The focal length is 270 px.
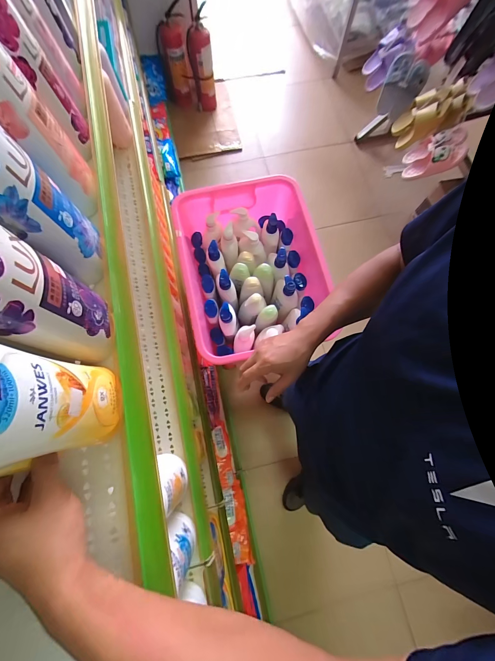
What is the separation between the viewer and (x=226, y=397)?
4.611ft

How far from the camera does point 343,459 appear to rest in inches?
15.30

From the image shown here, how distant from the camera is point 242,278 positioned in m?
0.89

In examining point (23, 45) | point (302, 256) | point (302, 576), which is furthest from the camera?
point (302, 576)

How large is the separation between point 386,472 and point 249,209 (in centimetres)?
86.5

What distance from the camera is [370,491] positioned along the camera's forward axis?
328 millimetres

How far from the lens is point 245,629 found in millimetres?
228

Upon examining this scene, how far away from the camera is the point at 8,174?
0.731 feet

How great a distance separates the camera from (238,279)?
0.89 meters

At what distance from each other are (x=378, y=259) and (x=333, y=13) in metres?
2.23

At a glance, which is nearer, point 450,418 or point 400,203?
point 450,418

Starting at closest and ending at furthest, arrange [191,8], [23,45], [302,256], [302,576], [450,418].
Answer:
[450,418], [23,45], [302,256], [302,576], [191,8]

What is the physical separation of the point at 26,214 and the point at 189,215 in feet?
2.27

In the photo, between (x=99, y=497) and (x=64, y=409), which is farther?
(x=99, y=497)

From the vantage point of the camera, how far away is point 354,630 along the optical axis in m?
1.13

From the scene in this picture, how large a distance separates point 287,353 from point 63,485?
31.9 cm

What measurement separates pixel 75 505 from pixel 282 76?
2.49 metres

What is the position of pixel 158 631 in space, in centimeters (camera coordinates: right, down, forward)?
(-6.7, 22.7, 20.7)

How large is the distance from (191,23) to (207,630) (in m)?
2.37

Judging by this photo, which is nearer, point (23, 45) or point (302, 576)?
point (23, 45)

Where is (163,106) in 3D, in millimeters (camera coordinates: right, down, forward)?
(-532, -1411, 1722)

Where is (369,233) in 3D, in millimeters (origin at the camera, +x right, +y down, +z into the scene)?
(749, -591, 1675)

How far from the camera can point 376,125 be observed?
159.9 cm
